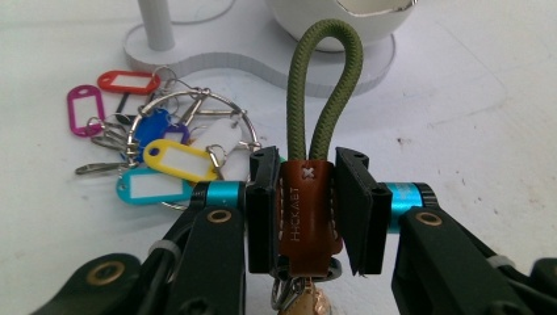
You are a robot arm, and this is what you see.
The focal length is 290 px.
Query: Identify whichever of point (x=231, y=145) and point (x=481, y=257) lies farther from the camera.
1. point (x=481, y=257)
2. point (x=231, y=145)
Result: 2.
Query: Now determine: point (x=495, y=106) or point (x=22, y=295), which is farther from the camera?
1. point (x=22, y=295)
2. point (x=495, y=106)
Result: 2.
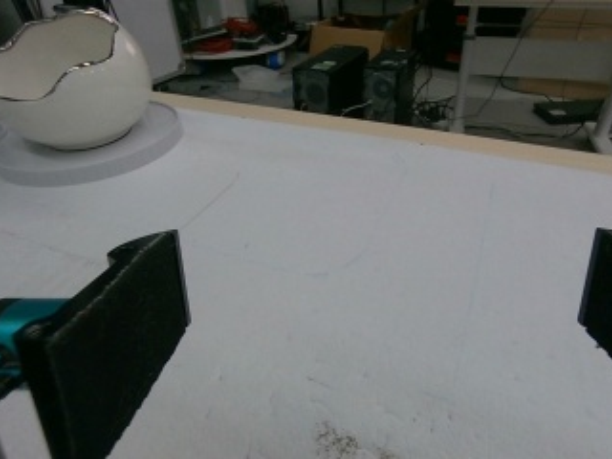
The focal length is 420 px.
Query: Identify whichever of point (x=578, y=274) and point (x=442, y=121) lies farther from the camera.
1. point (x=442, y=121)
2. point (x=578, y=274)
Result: 1.
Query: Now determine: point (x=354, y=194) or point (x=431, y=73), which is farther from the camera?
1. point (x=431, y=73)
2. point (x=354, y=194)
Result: 1.
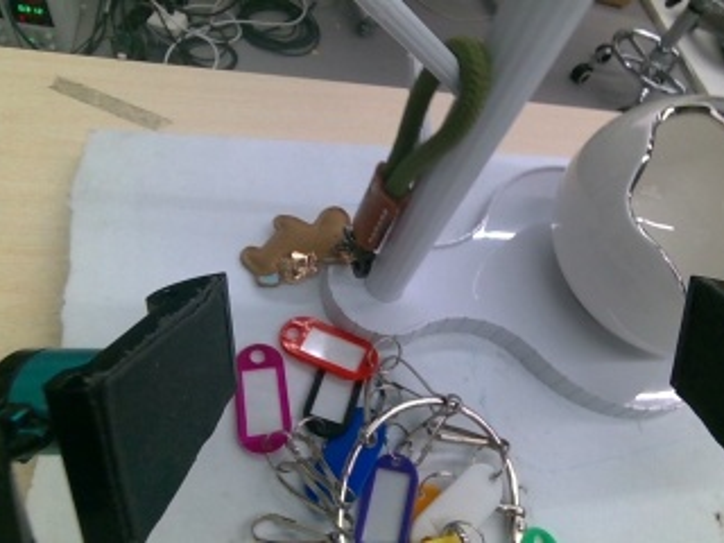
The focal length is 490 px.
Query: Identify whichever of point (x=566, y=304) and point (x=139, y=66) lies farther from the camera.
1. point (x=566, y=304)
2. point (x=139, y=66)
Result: 2.
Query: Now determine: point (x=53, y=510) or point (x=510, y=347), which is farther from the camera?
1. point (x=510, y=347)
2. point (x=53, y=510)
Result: 1.
